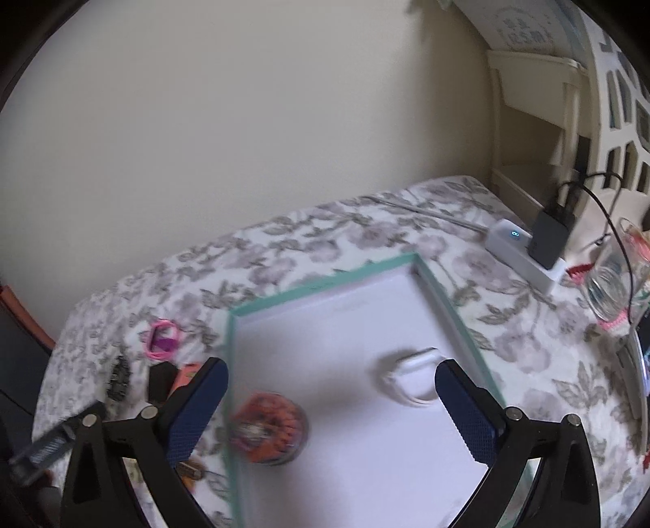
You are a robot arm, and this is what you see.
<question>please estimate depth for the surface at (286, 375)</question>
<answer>The surface at (286, 375) sits about 242 mm away.</answer>
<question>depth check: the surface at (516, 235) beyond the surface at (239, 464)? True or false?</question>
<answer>true</answer>
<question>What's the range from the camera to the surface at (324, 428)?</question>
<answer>It's roughly 196 mm from the lens.</answer>
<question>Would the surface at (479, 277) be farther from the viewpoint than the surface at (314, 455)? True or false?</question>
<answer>true</answer>
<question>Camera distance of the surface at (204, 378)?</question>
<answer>About 84 mm.</answer>
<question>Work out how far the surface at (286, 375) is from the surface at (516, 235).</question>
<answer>The distance is about 326 mm.</answer>
